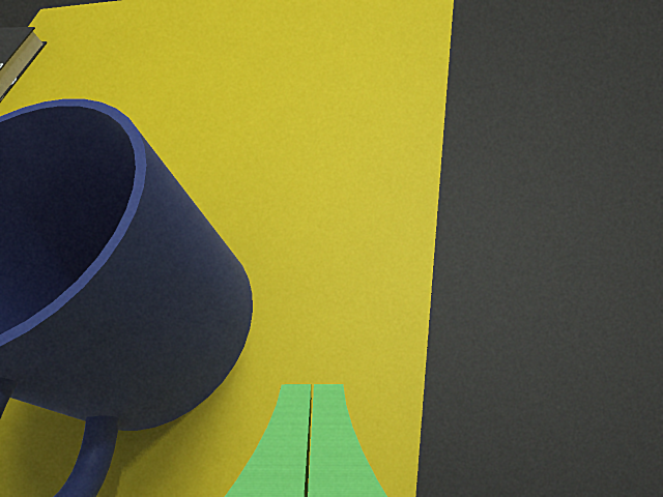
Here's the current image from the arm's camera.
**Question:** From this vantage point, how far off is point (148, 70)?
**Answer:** Estimated at 282 millimetres.

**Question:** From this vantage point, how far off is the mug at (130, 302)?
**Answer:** Estimated at 121 millimetres.

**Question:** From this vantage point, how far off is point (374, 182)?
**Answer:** Estimated at 205 millimetres.

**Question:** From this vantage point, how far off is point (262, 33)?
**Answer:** Estimated at 277 millimetres.

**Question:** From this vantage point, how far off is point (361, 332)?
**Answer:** Estimated at 172 millimetres.

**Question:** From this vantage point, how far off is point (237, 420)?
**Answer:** Estimated at 165 millimetres.

